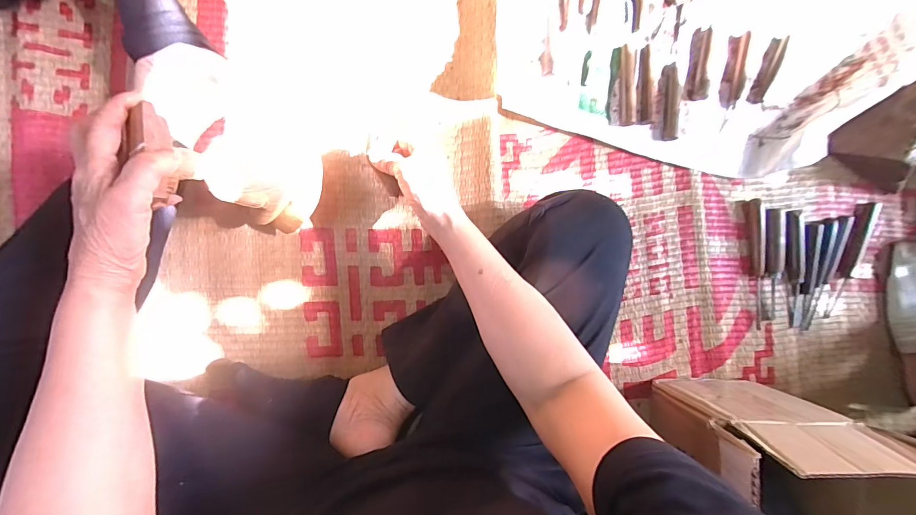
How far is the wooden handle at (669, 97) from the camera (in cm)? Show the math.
Endpoints: (669, 64), (669, 140)
True size ≈ 10.7 cm
Size in the image = 140 - 64 = 76 px
Focal length ≈ 390 px
Distance = focal length · true size / size in the image = 390 · 10.7 / 76 = 54.9 cm
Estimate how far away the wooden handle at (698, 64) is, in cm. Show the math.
Endpoints: (700, 28), (695, 100)
True size ≈ 10.1 cm
Size in the image = √((700 - 695)² + (100 - 28)²) = 72 px
Distance = focal length · true size / size in the image = 390 · 10.1 / 72 = 54.7 cm
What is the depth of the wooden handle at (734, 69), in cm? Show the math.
Endpoints: (742, 34), (728, 108)
True size ≈ 10.5 cm
Size in the image = √((742 - 728)² + (108 - 34)²) = 75 px
Distance = focal length · true size / size in the image = 390 · 10.5 / 75 = 54.6 cm
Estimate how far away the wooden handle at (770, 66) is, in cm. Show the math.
Endpoints: (781, 38), (754, 104)
True size ≈ 9.8 cm
Size in the image = √((781 - 754)² + (104 - 38)²) = 71 px
Distance = focal length · true size / size in the image = 390 · 9.8 / 71 = 53.8 cm
